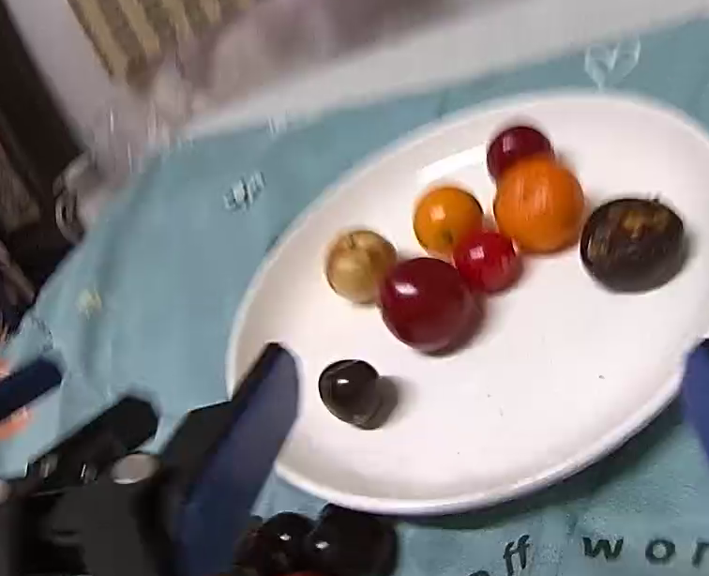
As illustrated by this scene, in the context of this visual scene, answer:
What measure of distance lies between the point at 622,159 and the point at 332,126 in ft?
1.07

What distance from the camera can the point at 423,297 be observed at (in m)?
0.24

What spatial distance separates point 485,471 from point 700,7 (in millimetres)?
373

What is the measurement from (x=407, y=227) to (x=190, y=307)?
18.5 cm

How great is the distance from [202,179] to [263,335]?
1.182 feet

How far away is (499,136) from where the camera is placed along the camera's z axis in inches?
11.70

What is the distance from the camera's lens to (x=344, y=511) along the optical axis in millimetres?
208

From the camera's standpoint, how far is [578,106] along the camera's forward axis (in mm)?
294

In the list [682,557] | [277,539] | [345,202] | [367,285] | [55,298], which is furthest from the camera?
[55,298]

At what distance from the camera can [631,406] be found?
0.571 ft

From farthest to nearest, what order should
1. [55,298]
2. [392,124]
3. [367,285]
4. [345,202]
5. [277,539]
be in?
[55,298] > [392,124] > [345,202] > [367,285] > [277,539]

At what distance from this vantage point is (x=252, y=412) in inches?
3.99

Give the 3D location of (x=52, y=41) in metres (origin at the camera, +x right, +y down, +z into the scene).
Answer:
(-0.940, -0.656, 1.427)

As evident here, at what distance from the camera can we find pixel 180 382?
0.36m

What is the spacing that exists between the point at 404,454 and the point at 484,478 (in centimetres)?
4.2

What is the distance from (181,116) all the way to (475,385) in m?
1.38

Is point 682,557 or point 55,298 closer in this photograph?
point 682,557

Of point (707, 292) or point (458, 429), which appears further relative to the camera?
point (458, 429)

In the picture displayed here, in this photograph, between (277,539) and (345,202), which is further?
(345,202)

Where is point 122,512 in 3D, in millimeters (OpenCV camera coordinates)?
(-34, 32, 73)

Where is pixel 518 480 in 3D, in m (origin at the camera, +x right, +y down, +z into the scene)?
(0.047, 0.060, 0.165)

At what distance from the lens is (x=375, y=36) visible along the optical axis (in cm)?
111.7

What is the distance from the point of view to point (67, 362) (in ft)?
1.45
